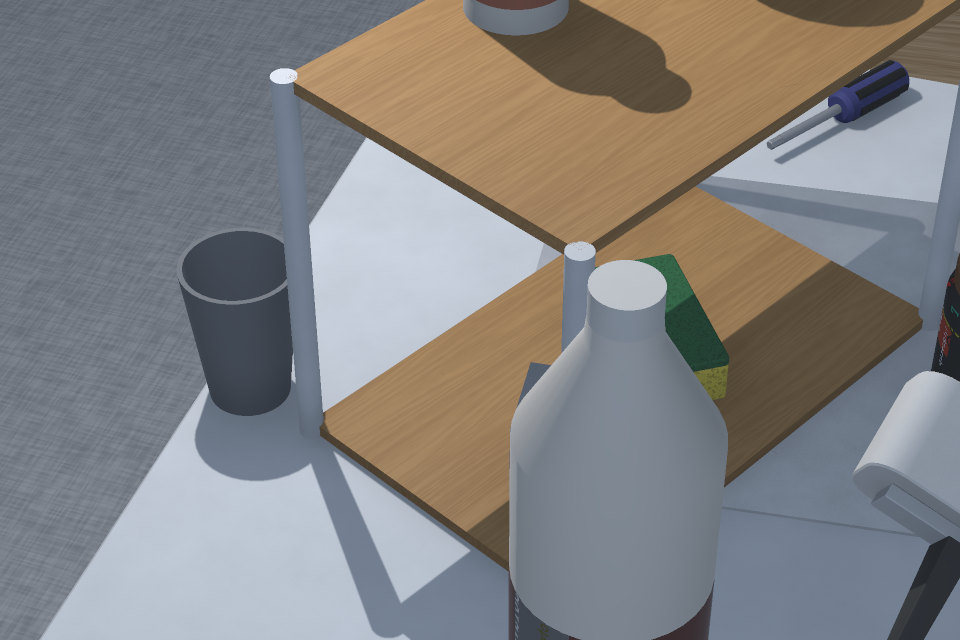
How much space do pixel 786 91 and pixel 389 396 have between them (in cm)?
31.0

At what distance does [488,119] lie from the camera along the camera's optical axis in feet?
3.21

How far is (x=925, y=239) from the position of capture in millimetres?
1293

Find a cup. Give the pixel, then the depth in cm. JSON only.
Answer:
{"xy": [242, 329], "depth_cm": 112.3}

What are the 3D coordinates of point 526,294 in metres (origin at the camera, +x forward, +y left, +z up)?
(1.242, -0.028, 0.015)

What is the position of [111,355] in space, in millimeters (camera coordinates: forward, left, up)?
(2614, 469, -45)

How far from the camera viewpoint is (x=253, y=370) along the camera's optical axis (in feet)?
3.77

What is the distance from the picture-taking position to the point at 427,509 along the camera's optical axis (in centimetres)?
111.2

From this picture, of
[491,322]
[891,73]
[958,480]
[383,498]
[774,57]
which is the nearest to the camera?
[958,480]

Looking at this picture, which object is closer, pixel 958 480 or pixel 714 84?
pixel 958 480

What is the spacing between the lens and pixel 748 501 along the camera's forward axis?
44.09 inches

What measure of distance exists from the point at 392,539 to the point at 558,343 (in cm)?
17.5

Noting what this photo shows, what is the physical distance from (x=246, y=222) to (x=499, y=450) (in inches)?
67.96

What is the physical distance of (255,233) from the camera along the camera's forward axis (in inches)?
45.53

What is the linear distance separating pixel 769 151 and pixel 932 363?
0.826ft

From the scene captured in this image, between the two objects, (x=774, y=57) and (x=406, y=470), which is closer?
(x=774, y=57)

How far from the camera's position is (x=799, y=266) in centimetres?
126.1

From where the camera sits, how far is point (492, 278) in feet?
4.16
